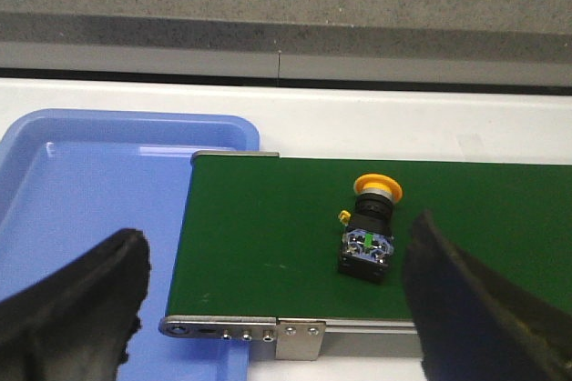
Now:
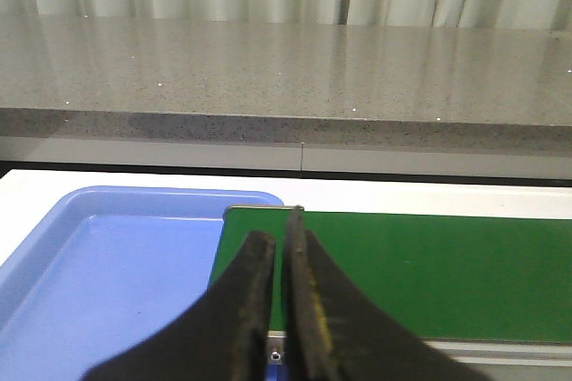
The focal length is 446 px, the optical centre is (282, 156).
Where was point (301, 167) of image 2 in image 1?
[278, 75]
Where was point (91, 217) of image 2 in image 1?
[48, 145]
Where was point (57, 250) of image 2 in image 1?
[14, 191]
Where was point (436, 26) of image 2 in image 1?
out of view
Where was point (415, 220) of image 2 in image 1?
[398, 168]
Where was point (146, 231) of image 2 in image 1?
[109, 163]
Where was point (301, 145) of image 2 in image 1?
[278, 53]
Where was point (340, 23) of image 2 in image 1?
out of view
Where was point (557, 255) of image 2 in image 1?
[541, 212]
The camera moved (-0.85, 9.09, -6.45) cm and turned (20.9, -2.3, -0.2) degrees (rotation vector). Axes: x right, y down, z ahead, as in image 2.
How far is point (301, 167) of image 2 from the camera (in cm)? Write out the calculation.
In image 1: (278, 75)
Lens distortion: small
Corrected for the turn = (278, 75) rotated by (-20.9, 2.3, 0.2) degrees = (296, 240)
Disparity in y = 240 − 167 = 73 px
Pixels from centre = 240 − 156 = 84 px
Depth = (focal length × move down − pixels from centre × move ahead) / disparity = (446 × 9.09 − 84 × (-6.45)) / 73 = (4054.14 − (-541.8)) / 73 = 4595.94 / 73 = 63.0 cm
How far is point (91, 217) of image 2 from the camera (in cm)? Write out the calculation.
In image 1: (48, 145)
Lens distortion: small
Corrected for the turn = (48, 145) rotated by (-20.9, 2.3, 0.2) degrees = (57, 311)
Disparity in y = 311 − 217 = 94 px
Pixels from centre = 311 − 156 = 155 px
Depth = (focal length × move down − pixels from centre × move ahead) / disparity = (446 × 9.09 − 155 × (-6.45)) / 94 = (4054.14 − (-999.75)) / 94 = 5053.89 / 94 = 53.8 cm
